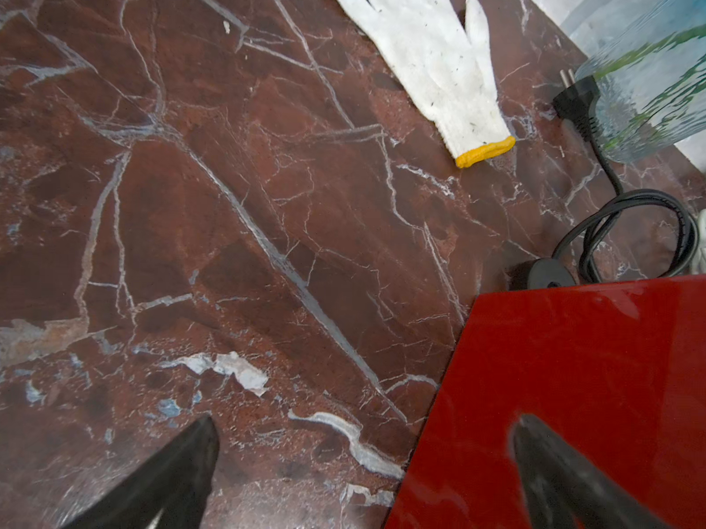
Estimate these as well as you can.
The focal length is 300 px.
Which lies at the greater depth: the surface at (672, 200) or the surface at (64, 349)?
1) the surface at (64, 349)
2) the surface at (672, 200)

2

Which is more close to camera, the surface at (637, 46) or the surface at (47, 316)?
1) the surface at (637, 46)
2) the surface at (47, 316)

2

